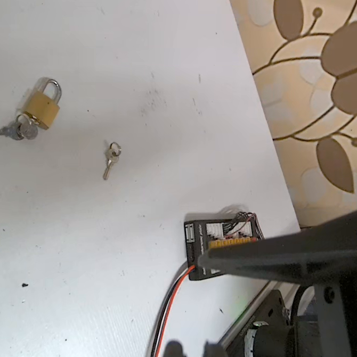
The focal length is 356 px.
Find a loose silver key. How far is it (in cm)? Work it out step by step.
Pixel: (110, 159)
Edges: (103, 179), (116, 142)
Size in the image = sqrt((116 - 103)^2 + (179 - 142)^2) = 39 px
Actual size: about 4.1 cm
Depth = focal length * actual size / size in the image = 356 * 4.1 / 39 = 37.4 cm
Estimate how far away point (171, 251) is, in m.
0.420
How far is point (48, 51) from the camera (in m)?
0.353
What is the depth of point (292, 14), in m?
0.675
